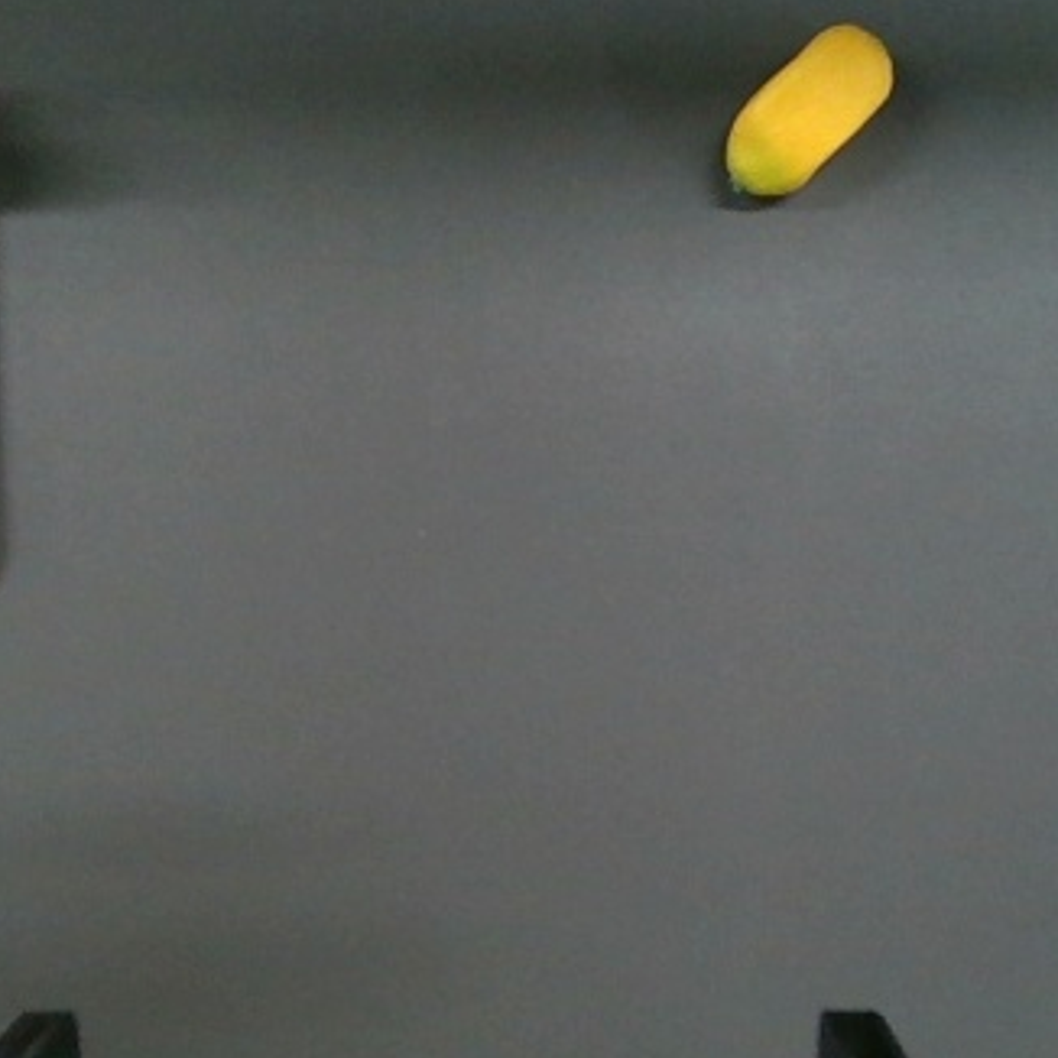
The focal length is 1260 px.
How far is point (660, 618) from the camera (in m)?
0.612
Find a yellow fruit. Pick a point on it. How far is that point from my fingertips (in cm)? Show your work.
Where the fingertips would meet: at (436, 1034), depth ≈ 15.5 cm
Yellow fruit: at (829, 92), depth ≈ 53.4 cm
Ahead = object depth - fingertip depth = 53.4 - 15.5 = 37.9 cm
Right of the fingertips ≈ 14.4 cm
Down from the fingertips ≈ -27.3 cm
Distance = √(ahead² + right² + down²) = √(37.9² + 14.4² + (-27.3)²) = 48.9 cm
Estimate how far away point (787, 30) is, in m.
0.578
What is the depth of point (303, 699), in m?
0.615
